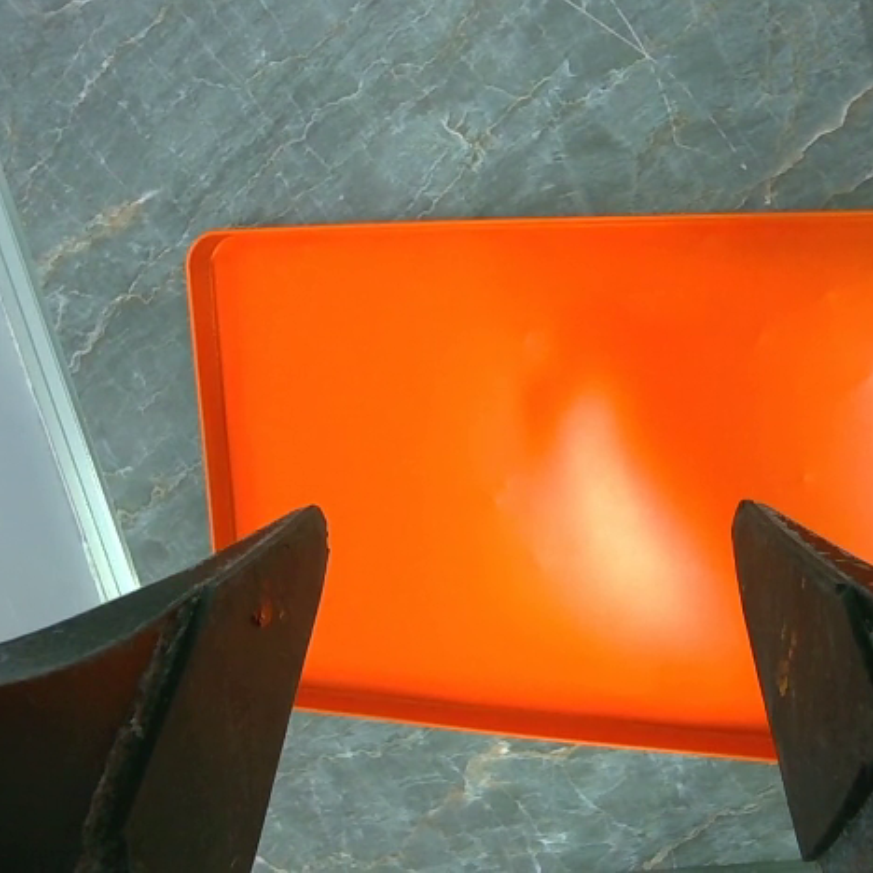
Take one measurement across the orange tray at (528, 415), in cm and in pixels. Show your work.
Real span ≈ 20.8 cm
Opposite edges: (644, 216), (654, 746)
Apparent span = √((654 - 644)² + (746 - 216)²) = 530 px
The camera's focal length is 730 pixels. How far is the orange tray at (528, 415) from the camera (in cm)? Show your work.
Distance from the camera = focal length · real span / apparent span = 730 · 20.8 / 530 = 28.6 cm
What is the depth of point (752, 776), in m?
0.293
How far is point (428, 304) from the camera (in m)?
0.284
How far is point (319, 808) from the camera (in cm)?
33.7
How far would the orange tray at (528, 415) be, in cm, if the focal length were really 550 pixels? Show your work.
Distance from the camera = focal length · real span / apparent span = 550 · 20.8 / 530 = 21.6 cm
